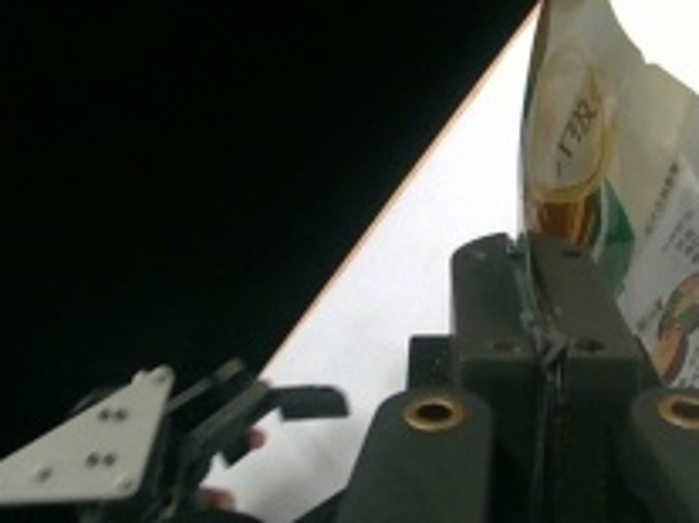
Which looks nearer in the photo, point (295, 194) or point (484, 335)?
point (484, 335)

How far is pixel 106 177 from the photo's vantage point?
1044 millimetres

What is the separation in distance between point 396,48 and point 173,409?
857 millimetres

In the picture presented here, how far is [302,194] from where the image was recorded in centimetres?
114.0

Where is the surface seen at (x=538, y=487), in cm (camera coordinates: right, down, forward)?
(2.2, 2.6, 8.2)

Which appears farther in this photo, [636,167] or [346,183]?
[346,183]

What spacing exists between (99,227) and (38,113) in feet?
0.546

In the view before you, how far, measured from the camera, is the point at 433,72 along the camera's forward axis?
3.819ft

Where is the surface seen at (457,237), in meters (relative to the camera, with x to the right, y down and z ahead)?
(0.075, -0.016, 0.496)

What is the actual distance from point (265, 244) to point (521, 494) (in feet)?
3.511

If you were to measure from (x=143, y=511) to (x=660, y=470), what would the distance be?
332 mm

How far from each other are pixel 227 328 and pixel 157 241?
0.567ft

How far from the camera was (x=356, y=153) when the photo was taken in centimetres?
115.5

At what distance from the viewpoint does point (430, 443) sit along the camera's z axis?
0.068m

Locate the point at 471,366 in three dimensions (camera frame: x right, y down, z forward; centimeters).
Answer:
(1.4, 1.2, 8.0)

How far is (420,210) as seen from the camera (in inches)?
21.55

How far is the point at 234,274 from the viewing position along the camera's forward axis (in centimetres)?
113.6

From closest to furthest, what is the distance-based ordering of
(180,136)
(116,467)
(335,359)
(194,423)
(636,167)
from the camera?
(636,167), (116,467), (194,423), (335,359), (180,136)

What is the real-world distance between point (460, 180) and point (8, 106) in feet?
2.310

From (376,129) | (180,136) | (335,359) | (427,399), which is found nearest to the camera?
(427,399)

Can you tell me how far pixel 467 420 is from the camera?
7.1 cm

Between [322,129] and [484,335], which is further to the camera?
[322,129]

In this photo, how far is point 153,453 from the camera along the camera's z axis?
1.150 ft
